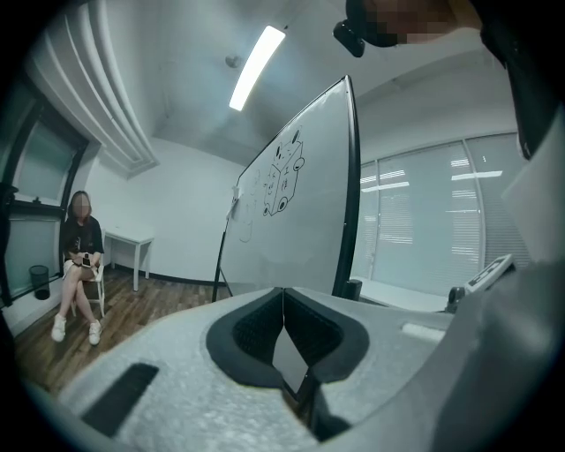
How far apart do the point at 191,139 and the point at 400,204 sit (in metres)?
3.725

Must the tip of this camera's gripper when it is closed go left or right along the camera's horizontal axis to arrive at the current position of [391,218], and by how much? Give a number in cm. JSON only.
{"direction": "right", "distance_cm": 126.5}

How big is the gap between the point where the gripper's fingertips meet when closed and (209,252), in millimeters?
2696

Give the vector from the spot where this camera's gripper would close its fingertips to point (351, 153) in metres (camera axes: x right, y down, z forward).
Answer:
(0.135, -0.201, 0.130)

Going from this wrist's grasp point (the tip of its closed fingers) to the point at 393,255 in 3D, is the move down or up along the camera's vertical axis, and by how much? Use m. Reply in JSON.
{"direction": "down", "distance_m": 0.298}

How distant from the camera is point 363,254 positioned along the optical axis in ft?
4.973

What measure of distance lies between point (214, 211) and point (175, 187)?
34.00 inches

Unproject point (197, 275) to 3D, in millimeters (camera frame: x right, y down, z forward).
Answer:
(-1654, 1003, 2228)

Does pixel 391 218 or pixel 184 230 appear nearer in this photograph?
pixel 391 218

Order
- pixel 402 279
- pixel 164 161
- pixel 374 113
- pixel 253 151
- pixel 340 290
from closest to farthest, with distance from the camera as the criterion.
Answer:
pixel 340 290 → pixel 402 279 → pixel 374 113 → pixel 164 161 → pixel 253 151

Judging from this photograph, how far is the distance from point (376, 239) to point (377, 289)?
0.617 m

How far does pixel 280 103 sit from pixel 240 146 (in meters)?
1.269

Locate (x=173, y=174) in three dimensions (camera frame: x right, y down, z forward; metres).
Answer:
(-2.026, -0.925, 1.979)

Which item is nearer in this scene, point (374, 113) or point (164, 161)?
point (374, 113)

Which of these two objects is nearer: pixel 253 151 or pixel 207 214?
pixel 207 214

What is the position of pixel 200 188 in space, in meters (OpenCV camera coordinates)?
(-1.556, -0.679, 2.255)

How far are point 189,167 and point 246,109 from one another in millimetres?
1614

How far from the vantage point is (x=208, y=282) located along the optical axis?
2318mm

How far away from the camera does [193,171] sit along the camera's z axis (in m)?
2.177

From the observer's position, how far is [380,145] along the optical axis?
1.500 meters

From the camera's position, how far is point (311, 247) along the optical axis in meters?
0.273

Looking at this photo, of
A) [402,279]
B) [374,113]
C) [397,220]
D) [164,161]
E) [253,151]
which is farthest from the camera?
[253,151]

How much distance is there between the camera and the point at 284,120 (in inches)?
94.31

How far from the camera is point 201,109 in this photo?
2.020m

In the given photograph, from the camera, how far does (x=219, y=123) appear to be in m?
2.431

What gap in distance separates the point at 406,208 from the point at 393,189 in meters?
0.299

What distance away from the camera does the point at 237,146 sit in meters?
2.683
